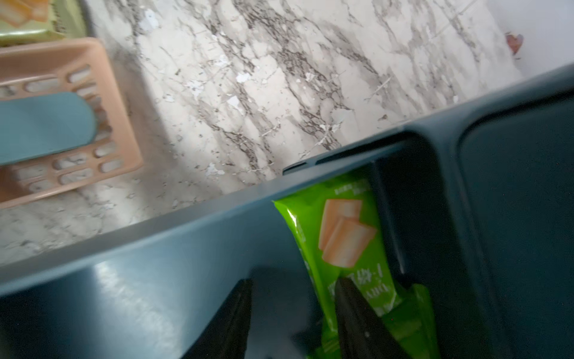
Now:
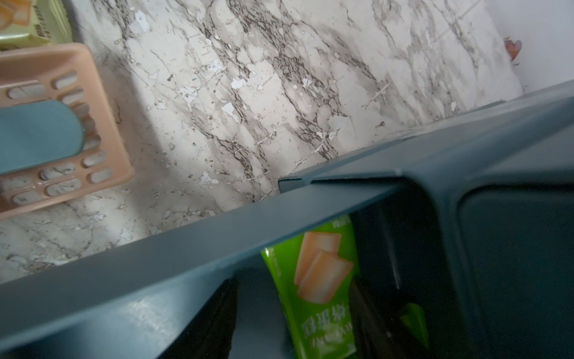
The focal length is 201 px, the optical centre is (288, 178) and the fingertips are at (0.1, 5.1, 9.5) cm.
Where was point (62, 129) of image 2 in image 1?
[76, 119]
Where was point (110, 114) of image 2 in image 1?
[121, 105]
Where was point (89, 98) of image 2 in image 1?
[102, 90]
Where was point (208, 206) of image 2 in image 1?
[214, 196]
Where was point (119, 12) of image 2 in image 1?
[130, 10]
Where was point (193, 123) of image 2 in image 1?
[200, 116]
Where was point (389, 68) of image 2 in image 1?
[390, 63]
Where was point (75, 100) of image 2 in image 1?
[88, 92]
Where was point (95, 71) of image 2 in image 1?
[107, 65]
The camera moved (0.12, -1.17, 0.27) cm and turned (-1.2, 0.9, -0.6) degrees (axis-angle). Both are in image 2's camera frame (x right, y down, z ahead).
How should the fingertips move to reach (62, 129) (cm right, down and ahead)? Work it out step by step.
In image 1: (76, 119)
Lens distortion: small
Without the rotation = (76, 119) rotated by (1.2, -0.9, 0.6) degrees = (68, 111)
Parallax in y = 111 - 129 = -18 px
Pixels from centre = 111 - 178 = -67 px
Depth = (focal length × move down - pixels from centre × move ahead) / parallax = (201 × (-1.17) - (-67) × 0.27) / (-18) = (-235.17 - (-18.09)) / (-18) = -217.08 / (-18) = 12.1 cm
Right of the camera ≈ -13.7 cm
Down from the camera ≈ -2.7 cm
From the fingertips = (right, down, depth) - fingertips = (-13.7, -2.7, 12.1) - (0.1, 5.1, 9.5) = (-13.8, -7.8, 2.6) cm
Between the fingers? no
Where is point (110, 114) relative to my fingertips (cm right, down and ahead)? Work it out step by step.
In image 1: (121, 105)
Lens distortion: small, but non-square pixels can throw off triangulation
Depth by eye ≈ 13.1 cm
Right of the camera ≈ -11.7 cm
Down from the camera ≈ -3.9 cm
From the fingertips = (right, down, depth) - fingertips = (-11.7, -3.9, 13.1) - (0.1, 5.1, 9.5) = (-11.8, -9.0, 3.6) cm
Between the fingers? no
